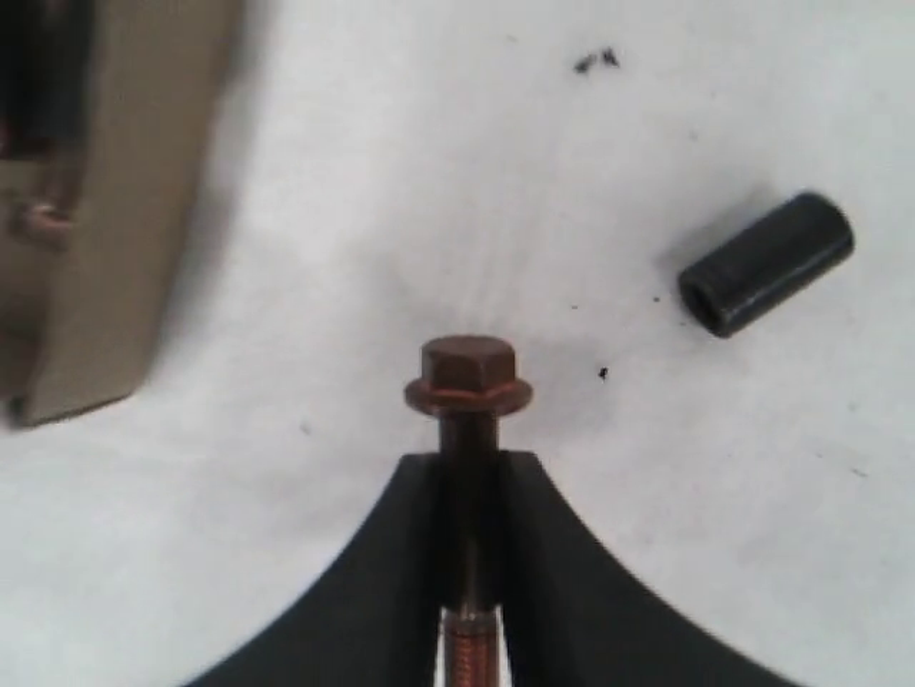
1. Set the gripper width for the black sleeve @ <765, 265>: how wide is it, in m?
A gripper closing on the black sleeve @ <765, 265> needs an opening of about 0.017 metres.
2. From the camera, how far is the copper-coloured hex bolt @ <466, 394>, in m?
Along the camera's viewing axis, the copper-coloured hex bolt @ <466, 394> is 0.105 metres out.
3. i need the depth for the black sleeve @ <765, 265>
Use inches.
From the viewpoint of this photo, the black sleeve @ <765, 265> is 5.7 inches away.
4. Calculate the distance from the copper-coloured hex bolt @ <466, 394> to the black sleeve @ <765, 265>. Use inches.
Measured in 3D, the distance from the copper-coloured hex bolt @ <466, 394> to the black sleeve @ <765, 265> is 3.0 inches.
